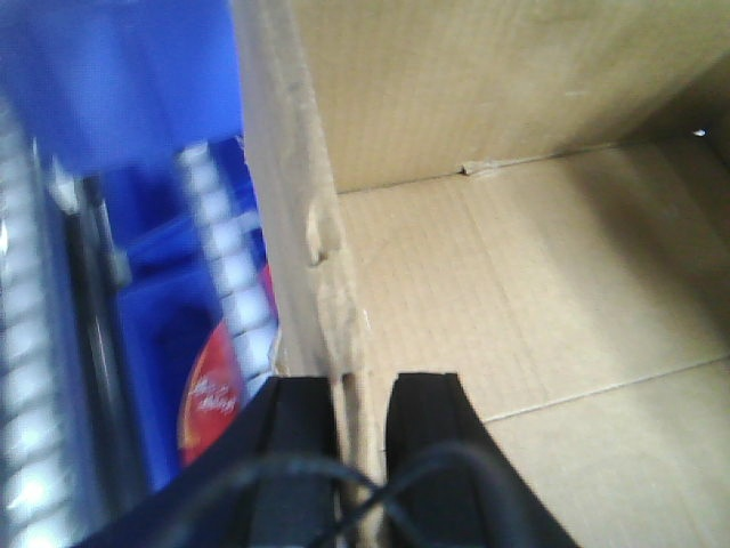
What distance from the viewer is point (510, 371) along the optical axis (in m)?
0.298

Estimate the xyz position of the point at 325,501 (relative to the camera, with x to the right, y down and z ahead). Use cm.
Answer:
(-0.3, 3.4, 7.8)

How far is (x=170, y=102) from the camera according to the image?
1.576 ft

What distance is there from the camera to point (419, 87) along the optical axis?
272mm

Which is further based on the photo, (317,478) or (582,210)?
(582,210)

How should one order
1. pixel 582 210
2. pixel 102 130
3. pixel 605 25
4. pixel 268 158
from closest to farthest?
pixel 268 158, pixel 605 25, pixel 582 210, pixel 102 130

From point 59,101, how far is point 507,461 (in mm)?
472

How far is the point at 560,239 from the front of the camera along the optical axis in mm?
341

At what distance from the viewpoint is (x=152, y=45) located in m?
0.429

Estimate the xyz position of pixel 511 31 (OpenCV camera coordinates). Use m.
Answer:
(0.071, -0.097, 0.252)

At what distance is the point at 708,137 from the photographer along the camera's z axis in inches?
15.25

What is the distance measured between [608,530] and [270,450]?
0.829ft

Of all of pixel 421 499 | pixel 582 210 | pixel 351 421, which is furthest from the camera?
pixel 582 210

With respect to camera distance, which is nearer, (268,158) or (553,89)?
(268,158)

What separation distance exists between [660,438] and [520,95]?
0.191m

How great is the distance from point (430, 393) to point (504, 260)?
0.245 meters

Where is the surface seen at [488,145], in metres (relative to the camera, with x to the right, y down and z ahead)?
(0.081, -0.061, 0.332)

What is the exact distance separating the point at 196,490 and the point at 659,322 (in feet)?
1.041

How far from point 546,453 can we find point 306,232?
23.3 centimetres

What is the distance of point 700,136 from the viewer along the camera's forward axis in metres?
0.389

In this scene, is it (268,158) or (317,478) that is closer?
(317,478)

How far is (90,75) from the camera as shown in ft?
1.434

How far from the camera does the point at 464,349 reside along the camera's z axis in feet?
0.987
